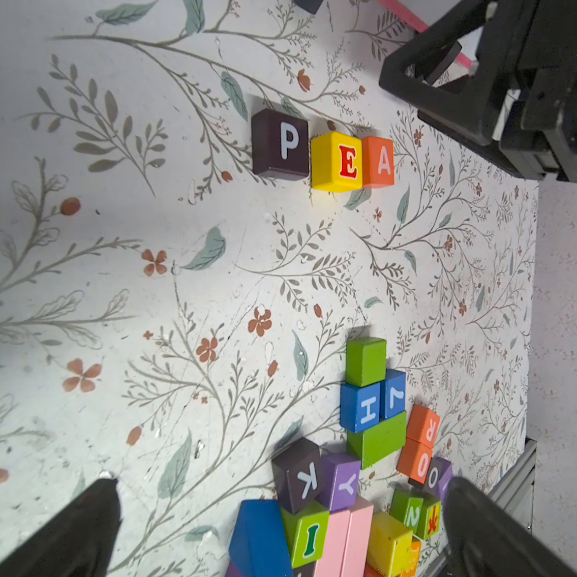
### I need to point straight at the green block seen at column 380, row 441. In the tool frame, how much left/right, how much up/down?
right 0.065 metres and down 0.125 metres

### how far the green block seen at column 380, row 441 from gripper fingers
0.192 metres

